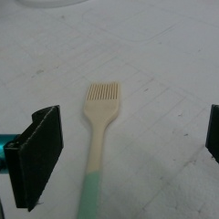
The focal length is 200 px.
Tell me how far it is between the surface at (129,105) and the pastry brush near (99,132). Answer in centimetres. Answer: They're about 4.0 centimetres apart.
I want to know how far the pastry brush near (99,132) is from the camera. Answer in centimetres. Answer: 16.2 centimetres, roughly.
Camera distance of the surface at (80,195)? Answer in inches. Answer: The depth is 5.3 inches.
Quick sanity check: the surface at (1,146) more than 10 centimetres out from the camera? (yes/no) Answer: No
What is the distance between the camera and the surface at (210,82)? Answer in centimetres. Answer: About 18.8 centimetres.
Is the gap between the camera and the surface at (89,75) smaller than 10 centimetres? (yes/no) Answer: No
